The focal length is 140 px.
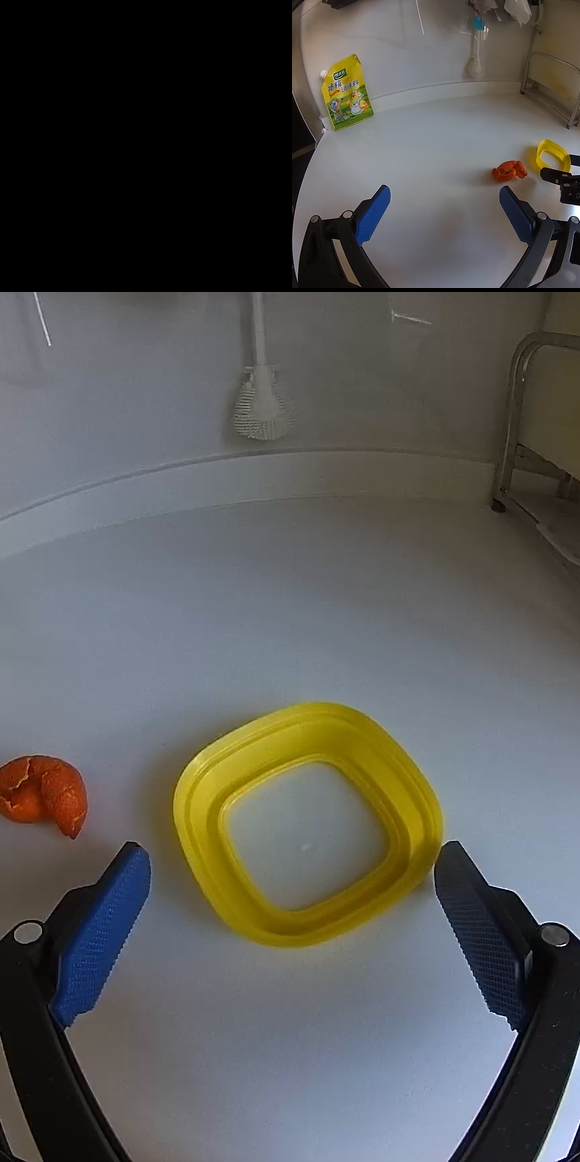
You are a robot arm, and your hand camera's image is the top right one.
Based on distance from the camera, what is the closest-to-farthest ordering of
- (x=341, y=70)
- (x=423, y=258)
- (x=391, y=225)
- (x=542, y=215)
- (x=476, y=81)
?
(x=542, y=215)
(x=423, y=258)
(x=391, y=225)
(x=341, y=70)
(x=476, y=81)

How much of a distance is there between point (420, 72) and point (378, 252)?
0.365 m

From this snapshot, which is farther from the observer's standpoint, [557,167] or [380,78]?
[380,78]

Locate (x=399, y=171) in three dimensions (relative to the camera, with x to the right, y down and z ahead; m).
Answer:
(-0.053, 0.039, 0.193)

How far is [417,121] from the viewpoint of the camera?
0.288m

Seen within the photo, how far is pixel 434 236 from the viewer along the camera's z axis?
0.122m

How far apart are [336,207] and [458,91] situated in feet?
1.267

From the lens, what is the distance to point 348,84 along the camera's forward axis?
263 mm

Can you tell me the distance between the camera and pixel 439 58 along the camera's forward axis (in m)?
0.295

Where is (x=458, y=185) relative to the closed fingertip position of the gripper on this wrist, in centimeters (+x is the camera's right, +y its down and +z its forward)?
(2.0, 1.4, 3.8)

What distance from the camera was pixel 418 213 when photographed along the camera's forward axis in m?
0.144

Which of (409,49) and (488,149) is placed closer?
(488,149)

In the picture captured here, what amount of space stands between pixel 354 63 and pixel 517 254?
1.490 feet

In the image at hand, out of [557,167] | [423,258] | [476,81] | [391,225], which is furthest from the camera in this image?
[476,81]

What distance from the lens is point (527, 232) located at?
53 millimetres

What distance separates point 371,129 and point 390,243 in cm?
24.0

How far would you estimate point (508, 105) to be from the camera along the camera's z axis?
12.79 inches

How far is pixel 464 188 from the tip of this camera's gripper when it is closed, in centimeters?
4.7

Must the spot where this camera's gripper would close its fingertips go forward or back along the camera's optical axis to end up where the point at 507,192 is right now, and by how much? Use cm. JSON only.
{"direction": "back", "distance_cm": 3.9}

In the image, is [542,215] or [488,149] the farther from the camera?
[488,149]

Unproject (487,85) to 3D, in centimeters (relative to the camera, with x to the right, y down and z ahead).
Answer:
(15.4, -17.8, 36.4)

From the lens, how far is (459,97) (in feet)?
1.201

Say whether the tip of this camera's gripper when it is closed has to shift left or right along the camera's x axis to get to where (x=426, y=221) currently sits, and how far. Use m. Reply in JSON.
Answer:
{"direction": "left", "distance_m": 0.021}

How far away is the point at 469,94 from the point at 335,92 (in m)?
0.371

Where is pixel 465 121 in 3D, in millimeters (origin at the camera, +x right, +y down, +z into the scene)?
(61, -47, 273)

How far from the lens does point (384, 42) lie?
23.7 centimetres

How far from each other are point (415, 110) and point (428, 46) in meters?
0.167
